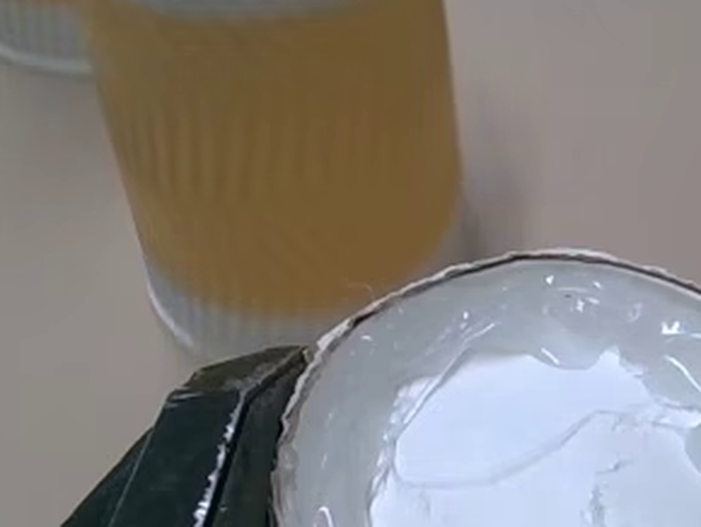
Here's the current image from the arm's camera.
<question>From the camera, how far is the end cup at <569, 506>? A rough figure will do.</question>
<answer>Approx. 7 cm</answer>
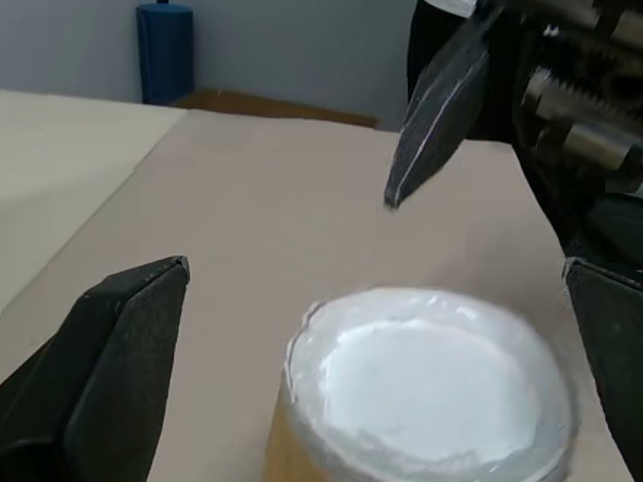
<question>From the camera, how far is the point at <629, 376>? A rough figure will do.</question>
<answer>Approx. 8 cm</answer>
